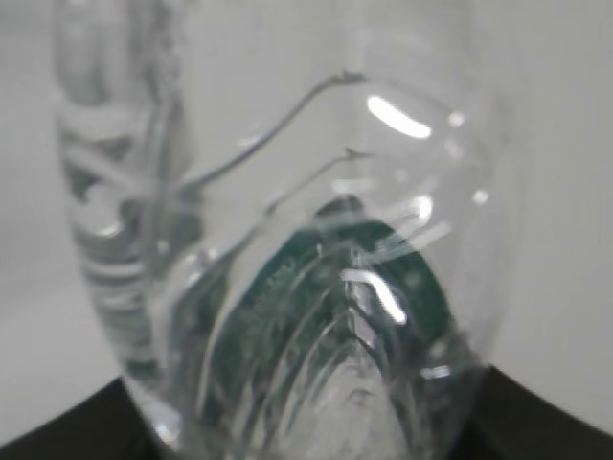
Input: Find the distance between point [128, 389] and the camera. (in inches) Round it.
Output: 3
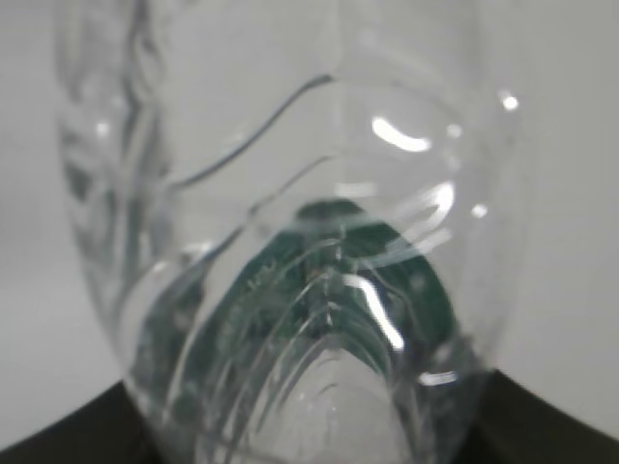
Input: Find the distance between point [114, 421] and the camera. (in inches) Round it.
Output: 3
